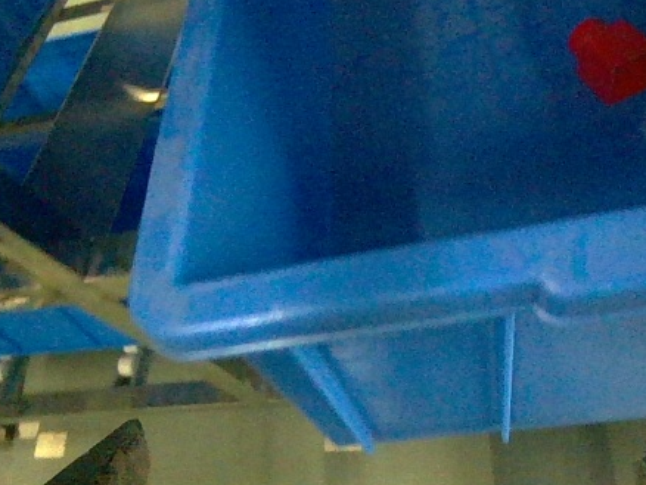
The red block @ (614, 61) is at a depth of 37.5 cm.
